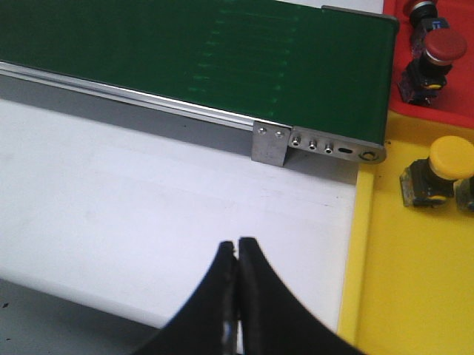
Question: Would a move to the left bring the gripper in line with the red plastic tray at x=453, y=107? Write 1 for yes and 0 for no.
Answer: 0

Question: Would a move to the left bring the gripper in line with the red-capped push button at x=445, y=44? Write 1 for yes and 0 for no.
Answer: 0

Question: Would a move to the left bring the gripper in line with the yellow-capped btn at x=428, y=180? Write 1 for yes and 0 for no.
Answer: 0

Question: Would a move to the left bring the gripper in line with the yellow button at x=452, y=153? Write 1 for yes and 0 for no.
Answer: 0

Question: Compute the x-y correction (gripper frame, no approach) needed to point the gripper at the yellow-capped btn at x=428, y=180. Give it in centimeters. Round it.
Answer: Right 16cm and down 5cm

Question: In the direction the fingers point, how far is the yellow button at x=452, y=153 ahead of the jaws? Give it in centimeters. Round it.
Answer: Roughly 18cm

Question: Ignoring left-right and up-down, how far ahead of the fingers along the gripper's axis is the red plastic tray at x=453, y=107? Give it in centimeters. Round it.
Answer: Roughly 30cm

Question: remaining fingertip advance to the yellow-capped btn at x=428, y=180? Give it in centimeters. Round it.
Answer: Roughly 19cm

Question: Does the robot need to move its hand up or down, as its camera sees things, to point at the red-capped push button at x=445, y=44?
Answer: Up

